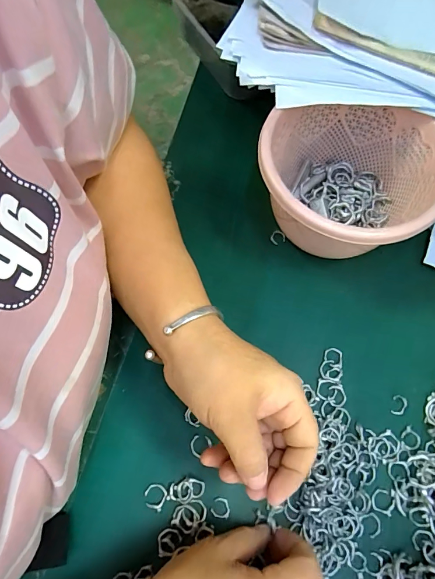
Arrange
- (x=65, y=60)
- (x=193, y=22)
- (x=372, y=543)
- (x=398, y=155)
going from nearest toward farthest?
(x=65, y=60)
(x=372, y=543)
(x=398, y=155)
(x=193, y=22)

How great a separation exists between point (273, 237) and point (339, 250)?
67 millimetres

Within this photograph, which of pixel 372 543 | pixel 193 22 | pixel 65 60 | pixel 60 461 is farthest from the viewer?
pixel 193 22

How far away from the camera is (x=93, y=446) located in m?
0.278

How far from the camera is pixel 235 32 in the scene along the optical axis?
32.1cm

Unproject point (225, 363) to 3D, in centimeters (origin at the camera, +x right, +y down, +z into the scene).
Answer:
(0.5, 4.3, 20.0)

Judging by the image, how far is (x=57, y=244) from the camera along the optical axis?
18.3 cm

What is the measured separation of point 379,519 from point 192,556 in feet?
0.496

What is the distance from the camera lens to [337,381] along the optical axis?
11.70 inches

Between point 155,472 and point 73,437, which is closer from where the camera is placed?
point 73,437

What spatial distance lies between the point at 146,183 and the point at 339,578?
32.5 cm

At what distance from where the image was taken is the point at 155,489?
0.869 ft

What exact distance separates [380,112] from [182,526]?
14.74 inches

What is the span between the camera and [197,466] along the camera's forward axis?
27.1cm

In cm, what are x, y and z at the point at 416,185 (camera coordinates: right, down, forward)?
(17.2, -8.7, 31.4)

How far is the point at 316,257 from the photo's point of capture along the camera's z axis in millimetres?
339

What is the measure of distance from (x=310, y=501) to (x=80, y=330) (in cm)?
20.5

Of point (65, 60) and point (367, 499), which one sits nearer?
point (65, 60)

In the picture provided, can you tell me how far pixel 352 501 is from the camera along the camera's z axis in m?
0.259

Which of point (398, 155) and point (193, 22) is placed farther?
point (193, 22)

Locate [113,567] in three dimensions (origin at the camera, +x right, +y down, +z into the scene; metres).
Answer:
(-0.076, 0.203, 0.245)

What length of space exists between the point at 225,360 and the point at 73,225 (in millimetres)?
109

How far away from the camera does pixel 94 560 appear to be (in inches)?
9.70
